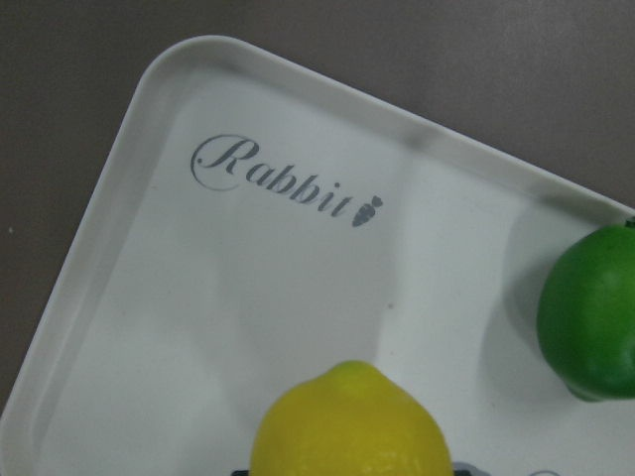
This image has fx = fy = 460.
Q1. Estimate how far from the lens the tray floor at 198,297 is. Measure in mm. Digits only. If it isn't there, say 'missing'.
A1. 210

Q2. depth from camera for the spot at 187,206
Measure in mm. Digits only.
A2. 209

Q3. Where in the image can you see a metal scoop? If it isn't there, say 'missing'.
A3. missing

